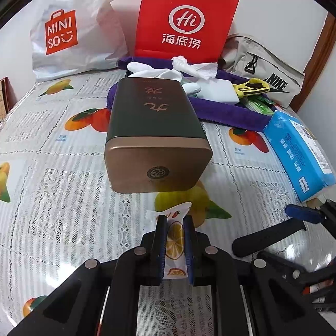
At what distance from the camera does the grey Nike pouch @ 265,69 appear in inches?
Answer:
13.4
At what distance from the camera does the spot at 301,157 appear in inches?
Answer:
7.1
At what distance from the camera does the spot at 67,183 appear in inches?
Answer:
5.4
